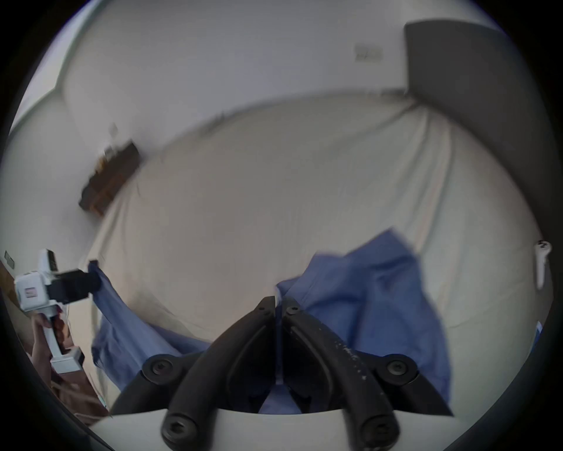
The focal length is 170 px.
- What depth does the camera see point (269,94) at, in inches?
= 32.0
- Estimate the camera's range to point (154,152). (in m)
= 1.132
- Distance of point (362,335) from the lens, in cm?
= 13.5
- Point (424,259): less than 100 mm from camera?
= no
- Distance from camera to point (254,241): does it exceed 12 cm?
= yes
